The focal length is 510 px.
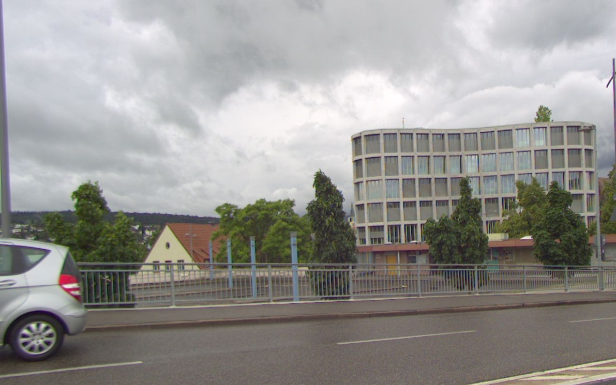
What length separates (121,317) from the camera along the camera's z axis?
7451mm

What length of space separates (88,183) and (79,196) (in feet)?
1.15

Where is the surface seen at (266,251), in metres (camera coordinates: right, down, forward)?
(-5.19, 7.38, 65.70)

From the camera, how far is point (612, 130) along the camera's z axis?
18166 millimetres

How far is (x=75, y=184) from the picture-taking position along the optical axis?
12811 mm

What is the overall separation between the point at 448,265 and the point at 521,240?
98.4 ft

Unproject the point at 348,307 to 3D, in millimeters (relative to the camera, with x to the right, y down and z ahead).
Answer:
(991, 2670, 12094)

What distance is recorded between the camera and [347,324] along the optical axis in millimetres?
9904

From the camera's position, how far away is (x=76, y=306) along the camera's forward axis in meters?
7.23

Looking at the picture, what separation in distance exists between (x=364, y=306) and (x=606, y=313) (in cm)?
571

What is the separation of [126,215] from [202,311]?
364 cm

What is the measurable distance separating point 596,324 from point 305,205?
27.5ft

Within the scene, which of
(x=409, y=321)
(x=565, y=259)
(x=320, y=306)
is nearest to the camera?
(x=409, y=321)

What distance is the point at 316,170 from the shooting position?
51.7ft

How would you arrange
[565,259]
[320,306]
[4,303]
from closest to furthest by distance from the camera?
[4,303], [320,306], [565,259]

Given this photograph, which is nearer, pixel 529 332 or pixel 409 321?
pixel 529 332

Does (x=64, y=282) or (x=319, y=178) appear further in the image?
(x=319, y=178)

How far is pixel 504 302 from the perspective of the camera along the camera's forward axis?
14196 mm

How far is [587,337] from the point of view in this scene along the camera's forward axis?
794cm

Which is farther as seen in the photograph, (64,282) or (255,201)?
(255,201)

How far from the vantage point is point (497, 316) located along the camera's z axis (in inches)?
434

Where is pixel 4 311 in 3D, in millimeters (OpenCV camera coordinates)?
(-3852, 1479, 6865)

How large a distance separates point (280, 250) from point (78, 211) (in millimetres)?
41873
